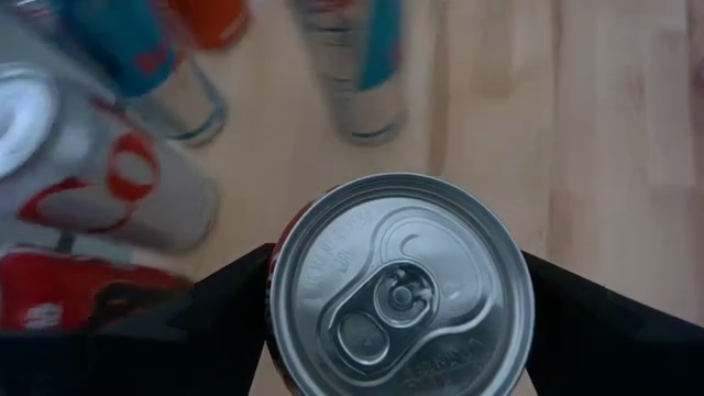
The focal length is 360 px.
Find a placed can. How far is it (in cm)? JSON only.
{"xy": [402, 315], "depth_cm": 6.9}
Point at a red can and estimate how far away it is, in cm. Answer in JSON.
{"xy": [64, 292], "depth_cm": 13.1}
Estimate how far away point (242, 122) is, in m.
0.27
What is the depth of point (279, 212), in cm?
23.9
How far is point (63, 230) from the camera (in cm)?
15.5
